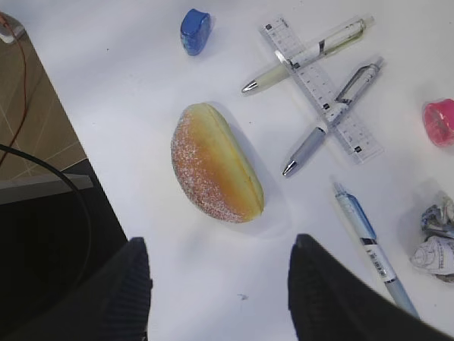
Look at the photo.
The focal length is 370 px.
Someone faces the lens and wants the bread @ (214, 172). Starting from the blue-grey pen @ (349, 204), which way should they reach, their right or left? right
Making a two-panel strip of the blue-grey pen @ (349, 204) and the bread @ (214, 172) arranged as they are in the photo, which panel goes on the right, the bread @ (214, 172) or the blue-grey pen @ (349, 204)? the blue-grey pen
